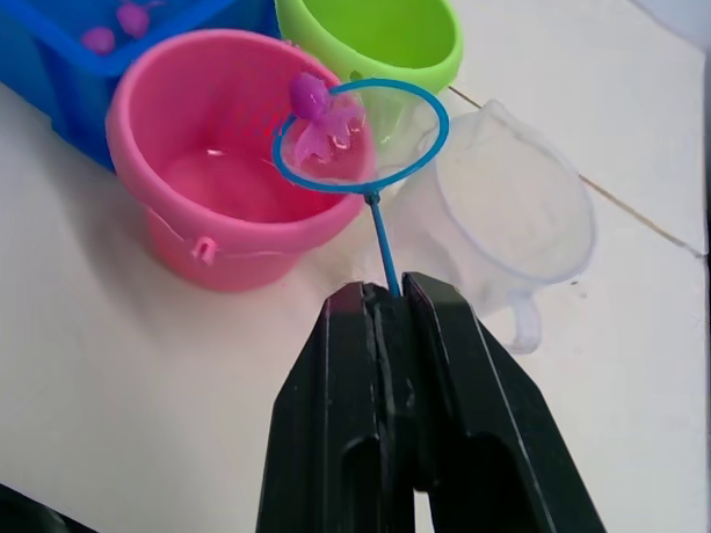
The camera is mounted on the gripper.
### Distance from the point at (x=205, y=481) to the spot at (x=316, y=121) (cm)? Digits only.
16.4

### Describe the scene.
A black gripper holds a small blue-rimmed net with a purple-pink toy in it. Around it are a pink bucket, a green container, a clear jug with a handle and a blue bin with pink items inside.

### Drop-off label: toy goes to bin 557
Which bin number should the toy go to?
The toy should go to bin 557.

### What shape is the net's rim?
Round, like a hoop

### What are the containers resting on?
They are resting on a white surface with a visible seam.

### Is it the point at (x=7, y=153) or the spot at (x=316, y=121) that's farther from the camera?
point at (x=7, y=153)

### Looking at this photo, what's the depth of the point at (x=107, y=79) (cm)? Digits only.
19.3

